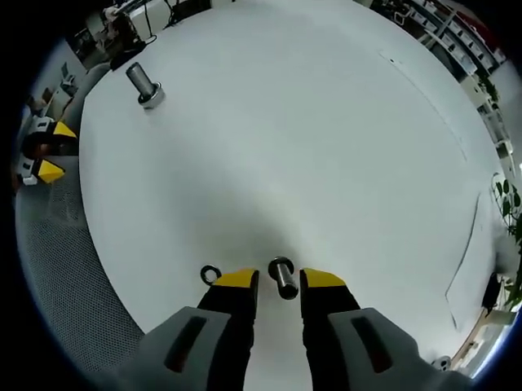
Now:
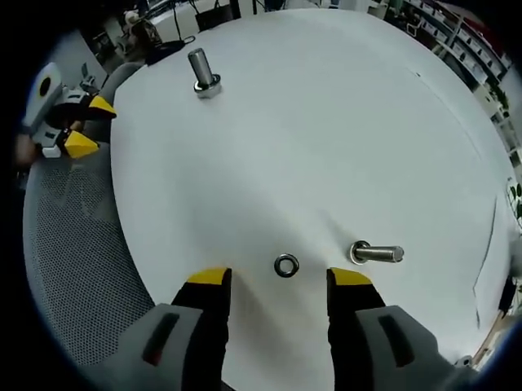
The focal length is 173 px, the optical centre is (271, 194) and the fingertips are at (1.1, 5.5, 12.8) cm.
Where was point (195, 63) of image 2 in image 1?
[133, 77]
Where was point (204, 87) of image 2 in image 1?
[146, 98]
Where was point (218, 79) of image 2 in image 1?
[159, 87]
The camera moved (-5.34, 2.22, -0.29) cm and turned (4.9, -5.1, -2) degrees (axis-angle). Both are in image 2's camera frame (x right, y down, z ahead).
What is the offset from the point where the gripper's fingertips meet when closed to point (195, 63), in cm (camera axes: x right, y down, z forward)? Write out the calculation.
Match in image 1: (133, 77)
Lens distortion: too large to triangulate
Estimated depth ≈ 13.6 cm
Right of the camera ≈ -8.5 cm
Down from the camera ≈ -14.8 cm
Offset = (right, down, depth) - fingertips = (-8.5, -14.8, 13.6) - (1.1, 5.5, 12.8) = (-9.6, -20.3, 0.8) cm
Between the fingers? no
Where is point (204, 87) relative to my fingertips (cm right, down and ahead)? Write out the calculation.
Match in image 1: (146, 98)
Lens distortion: too large to triangulate
Estimated depth ≈ 17.2 cm
Right of the camera ≈ -8.3 cm
Down from the camera ≈ -13.4 cm
Offset = (right, down, depth) - fingertips = (-8.3, -13.4, 17.2) - (1.1, 5.5, 12.8) = (-9.4, -18.9, 4.4) cm
Between the fingers? no
